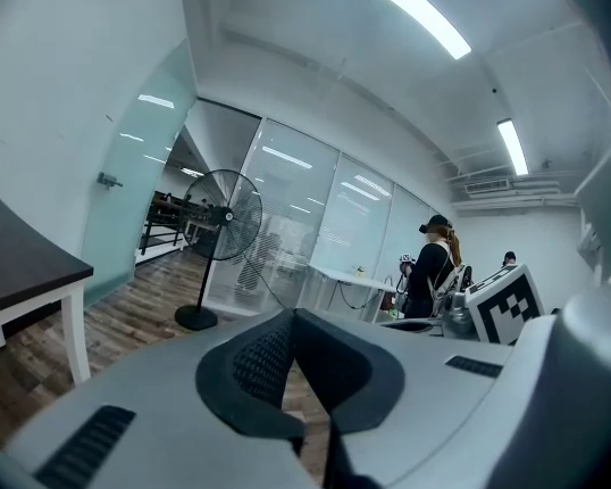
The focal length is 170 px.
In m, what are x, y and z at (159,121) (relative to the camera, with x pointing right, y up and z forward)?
(-1.560, 1.302, 1.202)

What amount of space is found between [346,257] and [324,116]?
228.8 cm

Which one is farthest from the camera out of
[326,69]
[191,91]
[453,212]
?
[453,212]

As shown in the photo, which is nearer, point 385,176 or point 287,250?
point 287,250

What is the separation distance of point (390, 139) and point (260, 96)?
2486 mm

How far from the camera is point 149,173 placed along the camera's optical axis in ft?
4.689

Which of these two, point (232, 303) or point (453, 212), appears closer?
point (232, 303)

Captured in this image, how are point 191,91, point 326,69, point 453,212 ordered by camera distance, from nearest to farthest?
point 191,91, point 326,69, point 453,212

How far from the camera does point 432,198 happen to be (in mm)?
3428

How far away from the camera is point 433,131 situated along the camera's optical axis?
8.372 feet

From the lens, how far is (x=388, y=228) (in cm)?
295.2

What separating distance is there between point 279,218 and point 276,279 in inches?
32.31

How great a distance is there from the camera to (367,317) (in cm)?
293.0

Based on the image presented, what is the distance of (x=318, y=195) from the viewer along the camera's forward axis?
2.410m

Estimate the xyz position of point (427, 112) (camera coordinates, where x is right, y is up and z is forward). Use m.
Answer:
(2.218, 2.272, 2.195)

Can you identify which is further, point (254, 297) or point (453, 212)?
point (453, 212)

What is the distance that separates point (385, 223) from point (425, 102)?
2.258m

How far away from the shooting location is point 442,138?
262.2 centimetres

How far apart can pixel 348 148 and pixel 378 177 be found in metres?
0.765

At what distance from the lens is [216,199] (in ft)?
5.018

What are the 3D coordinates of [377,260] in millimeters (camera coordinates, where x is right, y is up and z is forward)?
(1256, -298, 2914)

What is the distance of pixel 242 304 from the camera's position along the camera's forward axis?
7.163 ft

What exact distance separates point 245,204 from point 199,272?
2242 mm
